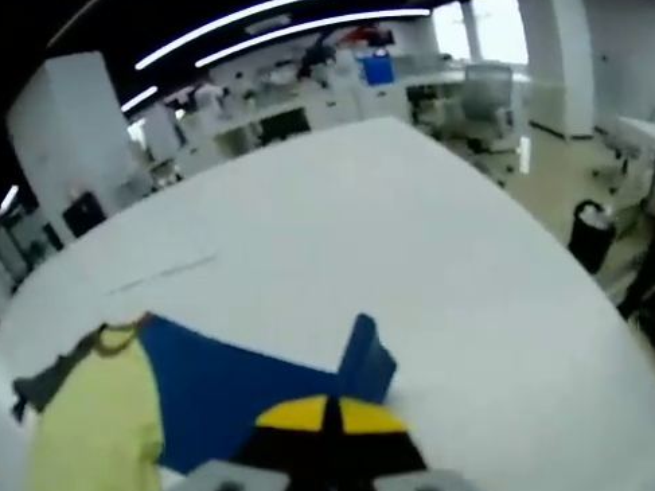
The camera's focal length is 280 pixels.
Can you tell if the spot at (557, 230) is closer to the camera than the spot at (271, 96)? Answer yes or no.

yes

Can you tell if the spot at (533, 253) is closer to the camera than the spot at (389, 42)? Answer yes or no.

yes

Can you tell if the spot at (179, 197) is closer to the camera than the spot at (542, 168)? Answer yes or no.

yes

How far into the scene is the spot at (519, 343), counting from the camera? Don't use digits.

eighteen centimetres

What distance is there between the spot at (389, 42) and the spot at (542, 168)? Don't use digits.

three hundred sixty-nine centimetres

